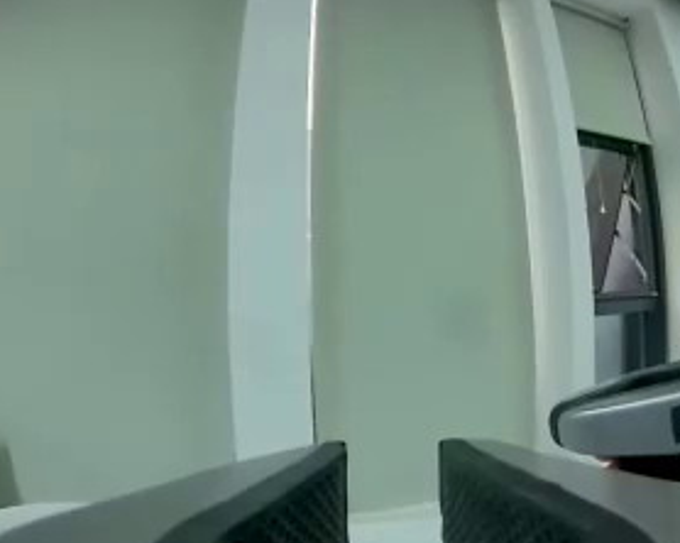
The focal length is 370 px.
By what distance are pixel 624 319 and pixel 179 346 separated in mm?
2025

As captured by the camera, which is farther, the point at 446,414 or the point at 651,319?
the point at 651,319

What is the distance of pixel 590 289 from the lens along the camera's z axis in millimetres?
1043

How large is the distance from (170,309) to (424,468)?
930mm

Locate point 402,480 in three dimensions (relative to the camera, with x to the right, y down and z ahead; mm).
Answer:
(188, 675, 1084)

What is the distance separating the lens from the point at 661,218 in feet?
4.57

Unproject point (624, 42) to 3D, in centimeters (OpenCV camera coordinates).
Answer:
(148.5, -123.9, 143.3)

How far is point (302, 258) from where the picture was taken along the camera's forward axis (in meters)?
0.97

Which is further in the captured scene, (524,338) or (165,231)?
(524,338)

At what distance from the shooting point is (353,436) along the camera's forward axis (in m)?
1.07

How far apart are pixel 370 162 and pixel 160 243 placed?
0.69 m

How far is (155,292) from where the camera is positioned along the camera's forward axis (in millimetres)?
1043

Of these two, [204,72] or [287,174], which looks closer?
[287,174]

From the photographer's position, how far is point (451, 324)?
115.0 centimetres

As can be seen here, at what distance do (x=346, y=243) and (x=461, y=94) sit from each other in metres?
0.71

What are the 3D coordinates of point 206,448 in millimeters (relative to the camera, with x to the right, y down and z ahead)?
(-403, 523, 1025)

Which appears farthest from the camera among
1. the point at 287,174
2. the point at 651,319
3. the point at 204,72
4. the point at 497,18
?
the point at 651,319

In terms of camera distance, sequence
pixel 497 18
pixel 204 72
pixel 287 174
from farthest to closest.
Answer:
pixel 497 18, pixel 204 72, pixel 287 174

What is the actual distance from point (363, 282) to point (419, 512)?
2.441ft

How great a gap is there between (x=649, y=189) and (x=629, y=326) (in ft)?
2.35

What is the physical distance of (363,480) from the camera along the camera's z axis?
1.06 meters

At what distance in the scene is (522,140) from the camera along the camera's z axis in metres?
1.22

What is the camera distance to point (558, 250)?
3.559 feet
